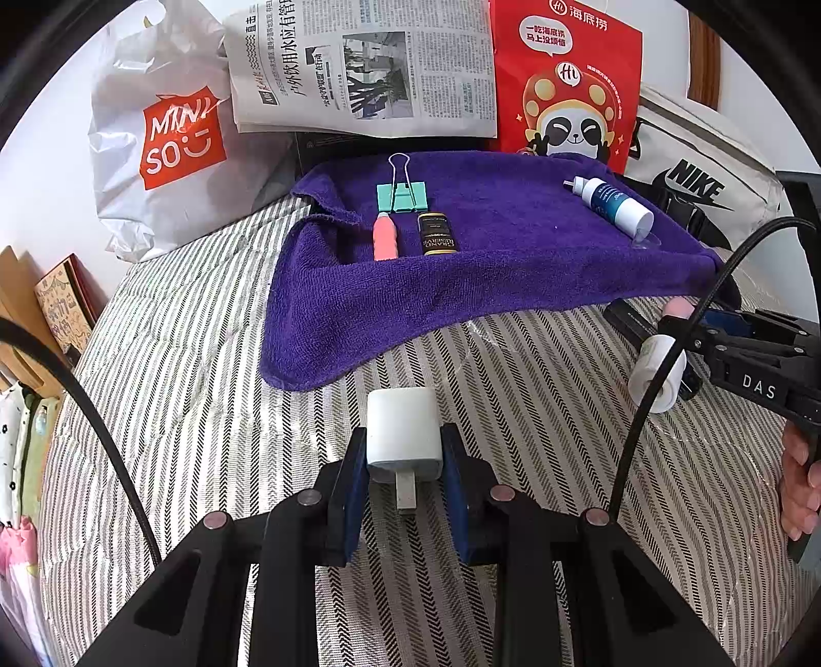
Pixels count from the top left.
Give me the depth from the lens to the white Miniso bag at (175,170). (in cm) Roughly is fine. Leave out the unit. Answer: 18
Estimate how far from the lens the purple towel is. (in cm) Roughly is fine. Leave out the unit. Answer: 14
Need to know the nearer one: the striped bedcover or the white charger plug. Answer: white charger plug
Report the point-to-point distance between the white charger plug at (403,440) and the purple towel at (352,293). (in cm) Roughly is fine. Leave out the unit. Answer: 7
